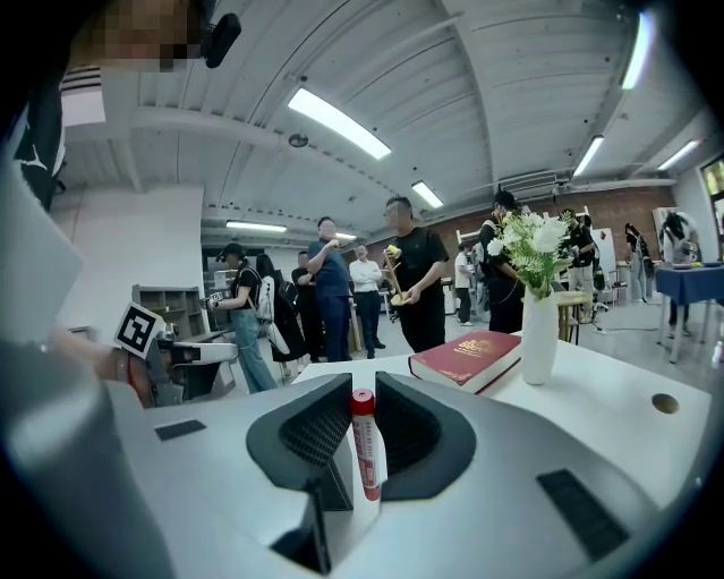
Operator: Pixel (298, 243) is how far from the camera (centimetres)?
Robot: 455.8 cm
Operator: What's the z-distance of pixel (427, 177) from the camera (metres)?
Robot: 2.760 m
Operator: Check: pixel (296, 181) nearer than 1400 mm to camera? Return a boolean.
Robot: False
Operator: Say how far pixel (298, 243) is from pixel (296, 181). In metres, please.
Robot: 2.279 m
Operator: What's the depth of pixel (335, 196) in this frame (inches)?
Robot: 123.3 in
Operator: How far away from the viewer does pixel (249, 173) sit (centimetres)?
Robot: 195.3 cm
